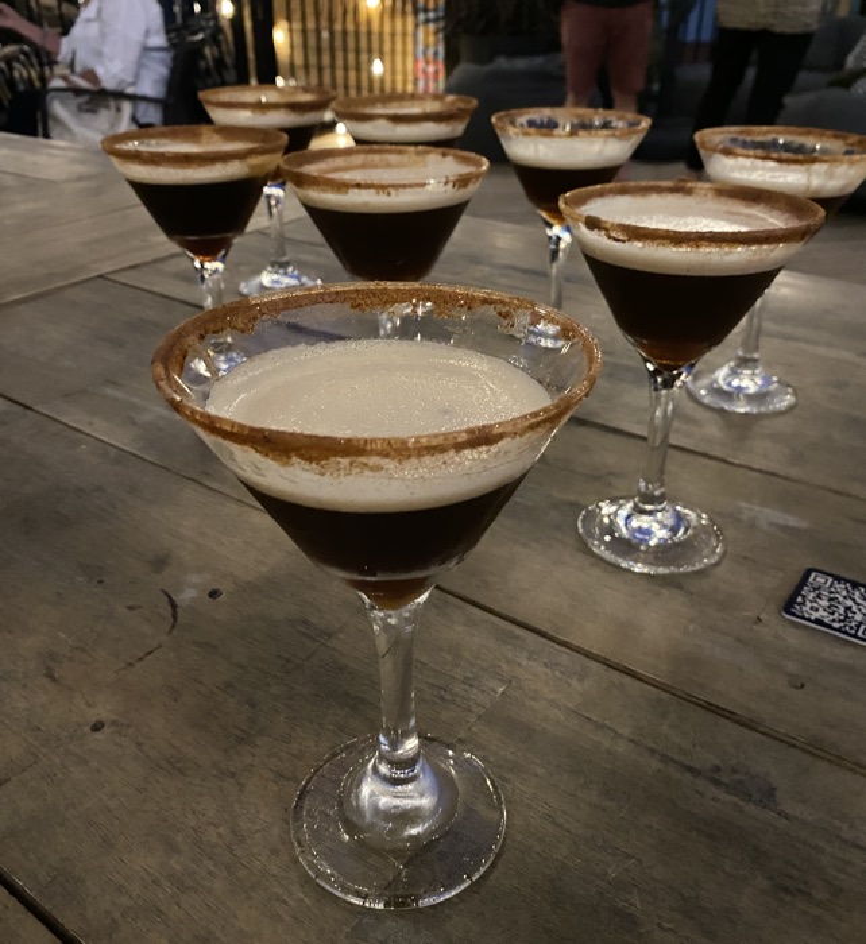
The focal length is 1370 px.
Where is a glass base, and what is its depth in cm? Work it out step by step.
Location: (397, 862)
Edge pixels: (292, 835), (502, 832)
Size in pixels = √((502 − 292)² + (835 − 832)²) = 210 px
Actual size ≈ 6.0 cm
Depth = focal length × actual size / size in pixels = 1370 × 6.0 / 210 = 39.1 cm
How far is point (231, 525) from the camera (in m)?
0.525
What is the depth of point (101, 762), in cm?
41.1
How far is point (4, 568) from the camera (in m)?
0.496
